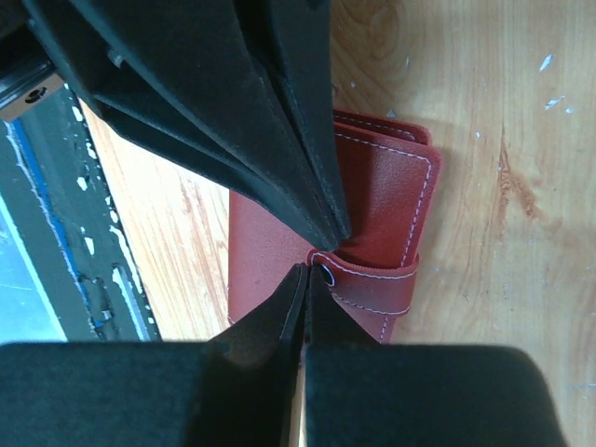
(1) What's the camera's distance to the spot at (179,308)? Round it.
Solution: 24cm from the camera.
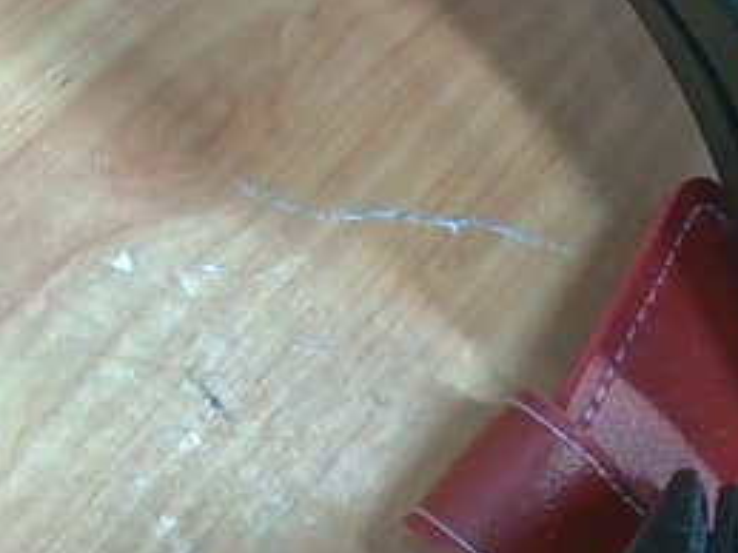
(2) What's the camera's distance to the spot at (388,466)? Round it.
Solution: 15cm from the camera.
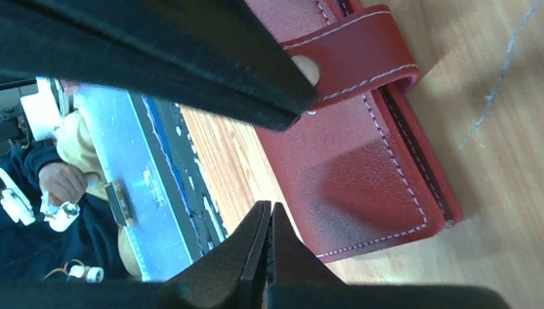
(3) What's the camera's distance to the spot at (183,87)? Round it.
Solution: 8cm from the camera.
